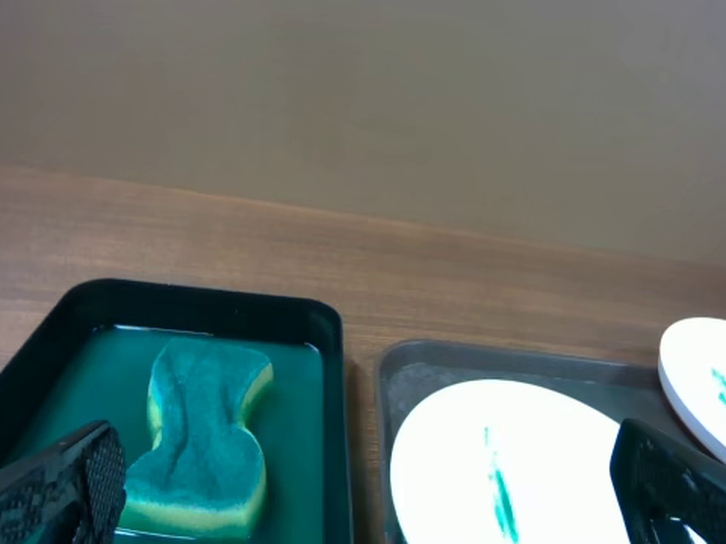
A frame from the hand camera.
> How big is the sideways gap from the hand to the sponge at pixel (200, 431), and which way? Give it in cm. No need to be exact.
Relative to the jaws, the side-to-side position of the sponge at pixel (200, 431) is 9 cm to the left.
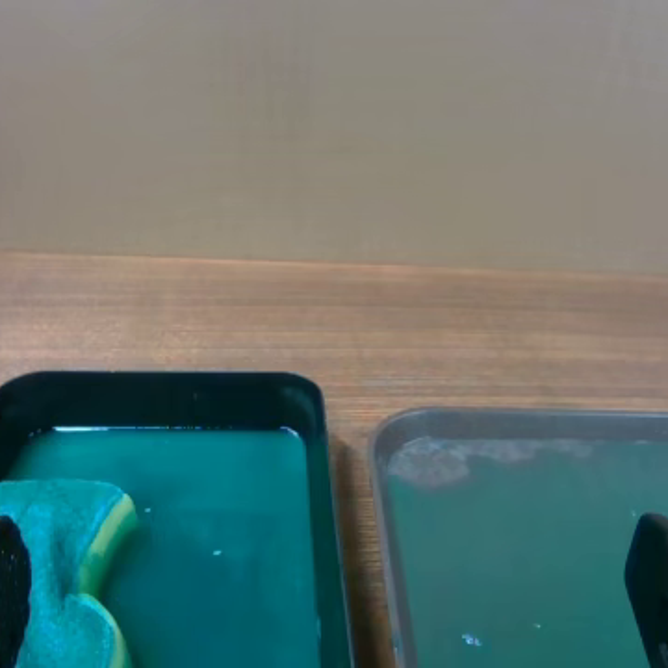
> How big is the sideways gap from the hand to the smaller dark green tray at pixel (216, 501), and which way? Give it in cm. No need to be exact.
Relative to the jaws, the side-to-side position of the smaller dark green tray at pixel (216, 501) is 6 cm to the left.
